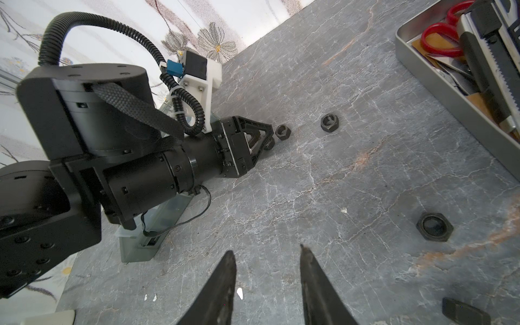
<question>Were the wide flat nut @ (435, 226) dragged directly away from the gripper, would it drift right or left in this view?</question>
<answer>right</answer>
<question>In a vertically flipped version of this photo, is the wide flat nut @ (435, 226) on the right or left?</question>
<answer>right</answer>
